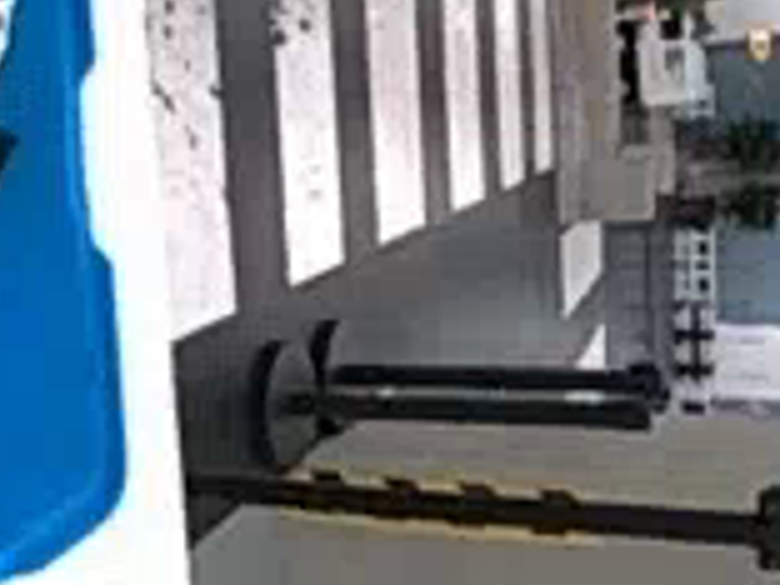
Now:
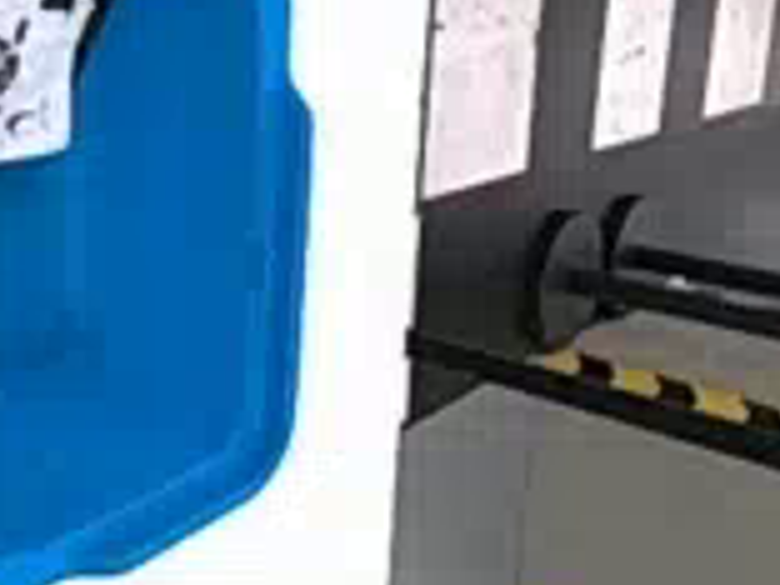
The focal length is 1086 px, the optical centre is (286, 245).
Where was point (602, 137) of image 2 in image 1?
[296, 273]
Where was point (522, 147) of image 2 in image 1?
[230, 292]
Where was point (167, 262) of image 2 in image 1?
[28, 372]
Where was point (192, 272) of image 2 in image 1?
[47, 375]
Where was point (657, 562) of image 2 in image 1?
out of view
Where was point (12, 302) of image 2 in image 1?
out of view
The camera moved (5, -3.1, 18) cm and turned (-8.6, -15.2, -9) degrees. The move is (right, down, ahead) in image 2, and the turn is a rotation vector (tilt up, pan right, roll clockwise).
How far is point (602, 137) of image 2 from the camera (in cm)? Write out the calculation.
In image 1: (296, 273)
Lens distortion: small
Without the rotation = (296, 273) rotated by (8.6, 15.2, 9) degrees = (601, 132)
Disparity in y = 132 - 137 = -5 px, too small to triangulate
Depth: about 255.7 cm
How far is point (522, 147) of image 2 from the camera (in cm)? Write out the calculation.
In image 1: (230, 292)
Lens distortion: small
Without the rotation = (230, 292) rotated by (8.6, 15.2, 9) degrees = (528, 141)
Disparity in x = 528 - 522 = 6 px, too small to triangulate
Depth: about 224.8 cm
